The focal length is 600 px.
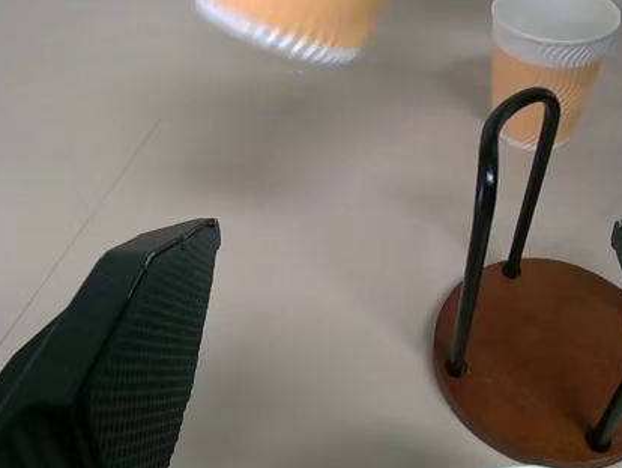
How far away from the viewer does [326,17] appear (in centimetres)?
17.8

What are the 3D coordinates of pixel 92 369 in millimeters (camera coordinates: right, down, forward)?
(-22, 14, 64)

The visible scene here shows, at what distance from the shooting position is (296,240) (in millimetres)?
333

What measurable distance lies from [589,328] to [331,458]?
131mm

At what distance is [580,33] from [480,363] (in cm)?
21.6

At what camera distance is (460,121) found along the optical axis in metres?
0.390

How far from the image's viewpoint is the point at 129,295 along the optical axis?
7.1 cm

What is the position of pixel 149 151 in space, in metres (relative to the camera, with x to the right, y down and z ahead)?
(-0.107, -0.056, 0.400)

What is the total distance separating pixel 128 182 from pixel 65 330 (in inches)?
12.91

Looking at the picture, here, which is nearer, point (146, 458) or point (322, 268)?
point (146, 458)

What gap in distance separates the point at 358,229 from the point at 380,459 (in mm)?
128

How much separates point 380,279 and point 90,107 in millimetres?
265

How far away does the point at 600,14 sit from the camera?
0.329 metres

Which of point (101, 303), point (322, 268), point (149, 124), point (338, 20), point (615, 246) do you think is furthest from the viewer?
point (149, 124)

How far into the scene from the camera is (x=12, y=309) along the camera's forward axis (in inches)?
12.79

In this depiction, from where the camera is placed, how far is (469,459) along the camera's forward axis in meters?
0.246

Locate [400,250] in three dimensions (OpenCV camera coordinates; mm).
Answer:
(49, 9, 321)

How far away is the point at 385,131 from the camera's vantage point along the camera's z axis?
1.273 feet

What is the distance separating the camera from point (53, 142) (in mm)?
417

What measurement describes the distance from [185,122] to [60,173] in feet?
0.286

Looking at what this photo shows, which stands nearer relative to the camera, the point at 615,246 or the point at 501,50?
the point at 615,246

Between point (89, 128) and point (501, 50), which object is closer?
point (501, 50)

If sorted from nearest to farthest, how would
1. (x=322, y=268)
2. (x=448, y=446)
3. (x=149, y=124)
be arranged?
(x=448, y=446), (x=322, y=268), (x=149, y=124)
